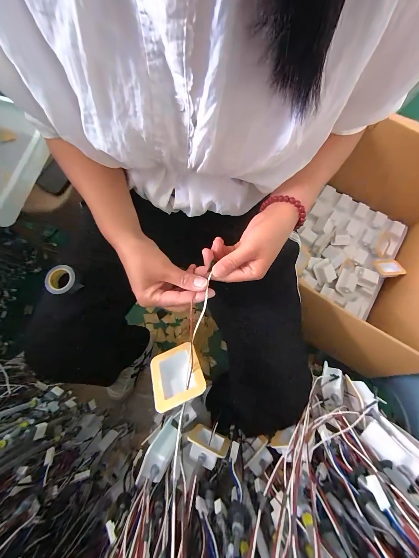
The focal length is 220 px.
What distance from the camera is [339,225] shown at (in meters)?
0.77

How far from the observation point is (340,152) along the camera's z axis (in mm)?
305

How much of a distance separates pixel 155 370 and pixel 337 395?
0.34 metres

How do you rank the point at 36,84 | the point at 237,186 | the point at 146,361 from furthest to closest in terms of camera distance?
the point at 146,361 → the point at 237,186 → the point at 36,84

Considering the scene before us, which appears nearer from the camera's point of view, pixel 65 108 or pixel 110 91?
pixel 110 91

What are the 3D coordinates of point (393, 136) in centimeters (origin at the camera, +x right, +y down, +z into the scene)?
(60.7, -47.2, 72.3)

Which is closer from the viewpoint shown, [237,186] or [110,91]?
[110,91]

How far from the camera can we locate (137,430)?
2.376ft

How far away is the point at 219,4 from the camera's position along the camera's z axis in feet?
0.44

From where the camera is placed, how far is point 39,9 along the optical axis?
0.14 meters

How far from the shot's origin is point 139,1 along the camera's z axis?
0.14 m

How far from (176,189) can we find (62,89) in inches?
6.17

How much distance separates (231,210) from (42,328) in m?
0.62

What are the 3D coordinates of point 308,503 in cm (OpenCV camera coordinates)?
(11.9, 26.9, 26.3)

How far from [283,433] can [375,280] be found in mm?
585

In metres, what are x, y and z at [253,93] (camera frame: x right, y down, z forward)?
(0.036, -0.153, 0.181)

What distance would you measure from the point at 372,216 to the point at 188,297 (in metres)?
0.87

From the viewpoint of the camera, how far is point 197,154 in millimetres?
223

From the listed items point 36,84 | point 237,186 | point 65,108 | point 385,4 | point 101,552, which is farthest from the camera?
point 101,552

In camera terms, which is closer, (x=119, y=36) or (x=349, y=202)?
(x=119, y=36)

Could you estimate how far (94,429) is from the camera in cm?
62.2

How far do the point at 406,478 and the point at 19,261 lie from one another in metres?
1.23

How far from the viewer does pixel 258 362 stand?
566 millimetres
